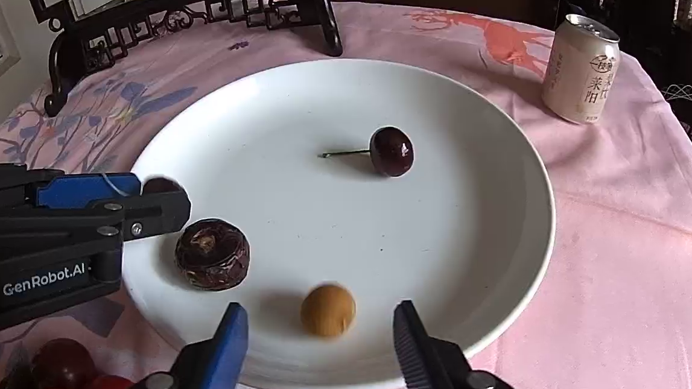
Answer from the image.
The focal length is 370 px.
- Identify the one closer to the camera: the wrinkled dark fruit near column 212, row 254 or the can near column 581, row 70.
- Closer: the wrinkled dark fruit
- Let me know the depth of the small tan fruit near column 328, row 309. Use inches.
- It's 6.3 inches away.
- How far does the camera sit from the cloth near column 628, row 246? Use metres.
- About 0.182 metres.
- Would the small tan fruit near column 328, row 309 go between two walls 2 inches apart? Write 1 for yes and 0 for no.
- 1
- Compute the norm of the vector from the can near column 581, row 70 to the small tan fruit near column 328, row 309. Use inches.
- It comes to 11.0 inches.
